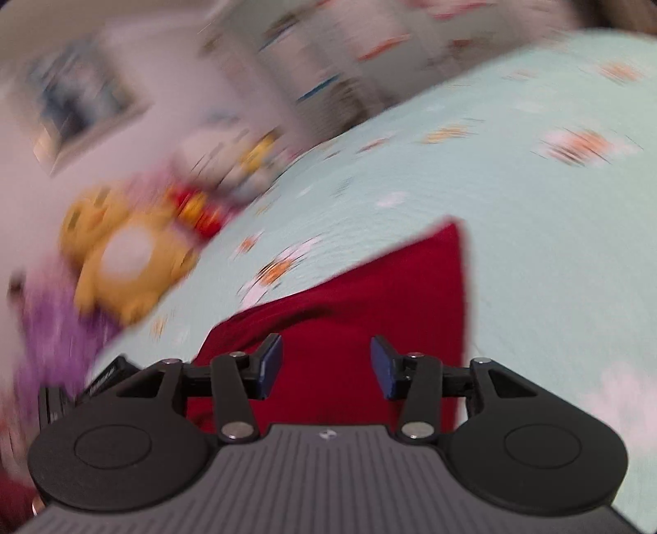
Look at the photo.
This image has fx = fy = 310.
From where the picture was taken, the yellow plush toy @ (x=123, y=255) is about 0.979 m away.
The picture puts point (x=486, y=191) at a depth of 0.349 m.
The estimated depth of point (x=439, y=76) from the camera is 1.874 m.
